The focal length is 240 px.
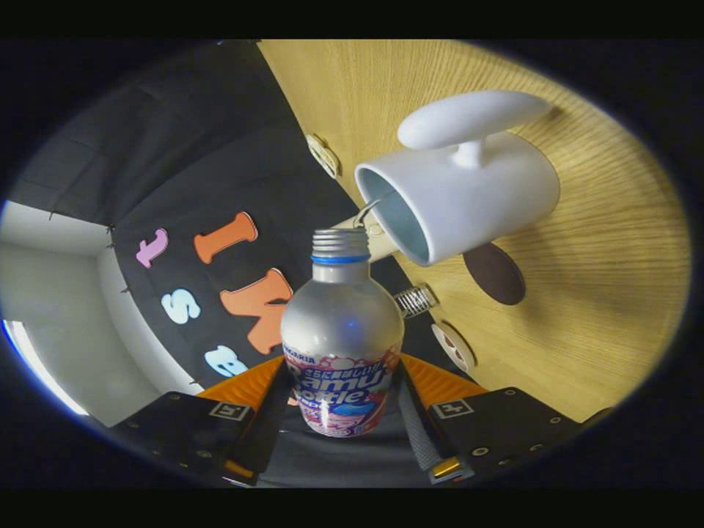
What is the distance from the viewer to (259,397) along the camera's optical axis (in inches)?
3.33

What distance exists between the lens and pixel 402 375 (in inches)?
4.49

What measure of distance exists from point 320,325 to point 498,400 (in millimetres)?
86

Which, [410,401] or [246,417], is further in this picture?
[410,401]

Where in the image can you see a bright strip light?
(36, 362)

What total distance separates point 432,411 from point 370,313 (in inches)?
2.17

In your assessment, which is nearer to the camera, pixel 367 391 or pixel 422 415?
pixel 422 415

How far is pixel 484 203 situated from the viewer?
0.235 feet

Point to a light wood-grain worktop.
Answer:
[600, 243]

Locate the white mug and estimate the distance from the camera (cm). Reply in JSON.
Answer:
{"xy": [460, 197], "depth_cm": 7.0}

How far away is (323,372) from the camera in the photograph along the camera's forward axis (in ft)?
0.32

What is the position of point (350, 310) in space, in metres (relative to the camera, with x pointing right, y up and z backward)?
(0.000, -0.023, -0.101)

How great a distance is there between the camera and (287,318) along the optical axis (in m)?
0.11

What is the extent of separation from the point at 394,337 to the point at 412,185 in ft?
0.25

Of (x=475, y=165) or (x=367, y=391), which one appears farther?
(x=367, y=391)

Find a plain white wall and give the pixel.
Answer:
(56, 307)

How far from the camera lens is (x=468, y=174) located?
0.224 feet

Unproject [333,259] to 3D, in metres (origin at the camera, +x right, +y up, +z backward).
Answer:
(-0.008, 0.002, -0.105)

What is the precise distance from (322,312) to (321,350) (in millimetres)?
19

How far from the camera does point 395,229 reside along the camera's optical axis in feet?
0.42

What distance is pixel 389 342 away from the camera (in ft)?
0.34

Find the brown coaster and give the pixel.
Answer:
(495, 273)

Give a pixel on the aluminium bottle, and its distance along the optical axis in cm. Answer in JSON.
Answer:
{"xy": [342, 330], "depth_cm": 9.7}
